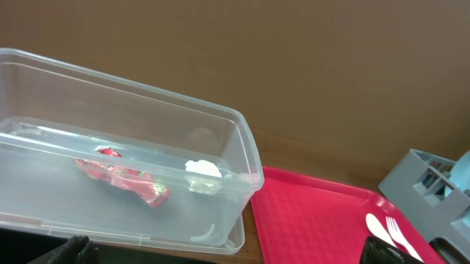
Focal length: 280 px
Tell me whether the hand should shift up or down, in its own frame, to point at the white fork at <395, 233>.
down

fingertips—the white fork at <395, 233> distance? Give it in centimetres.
44.7 cm

